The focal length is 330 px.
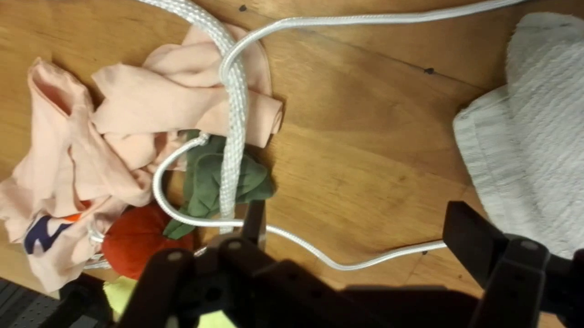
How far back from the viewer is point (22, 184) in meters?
0.368

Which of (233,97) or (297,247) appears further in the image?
(297,247)

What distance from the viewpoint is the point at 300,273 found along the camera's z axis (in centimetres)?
9.3

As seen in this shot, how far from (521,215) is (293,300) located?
25.0cm

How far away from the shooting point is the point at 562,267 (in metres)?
0.112

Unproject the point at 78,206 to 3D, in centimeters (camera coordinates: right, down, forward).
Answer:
(-19.3, 3.7, 30.2)

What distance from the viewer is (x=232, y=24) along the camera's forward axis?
0.257 m

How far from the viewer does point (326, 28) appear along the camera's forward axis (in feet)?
0.798

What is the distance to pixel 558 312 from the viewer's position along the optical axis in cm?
11.4

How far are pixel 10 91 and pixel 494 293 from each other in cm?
42.5

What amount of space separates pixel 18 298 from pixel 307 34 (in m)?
1.160

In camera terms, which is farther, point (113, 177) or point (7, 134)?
point (7, 134)

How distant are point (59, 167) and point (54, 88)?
7.2 cm

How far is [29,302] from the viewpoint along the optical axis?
997 mm

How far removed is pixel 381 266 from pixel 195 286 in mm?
260

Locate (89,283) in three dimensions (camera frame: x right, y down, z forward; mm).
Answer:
(-267, 154, 438)

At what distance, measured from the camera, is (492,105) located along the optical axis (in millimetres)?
240

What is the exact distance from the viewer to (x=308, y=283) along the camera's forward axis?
88mm

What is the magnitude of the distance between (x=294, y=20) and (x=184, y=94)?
0.316ft

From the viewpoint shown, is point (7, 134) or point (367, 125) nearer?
point (367, 125)

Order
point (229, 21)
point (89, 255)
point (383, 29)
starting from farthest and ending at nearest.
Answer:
point (89, 255)
point (229, 21)
point (383, 29)

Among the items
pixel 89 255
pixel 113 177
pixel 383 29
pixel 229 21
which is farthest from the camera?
pixel 89 255

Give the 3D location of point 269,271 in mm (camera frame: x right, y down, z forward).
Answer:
(-7, 30, 93)
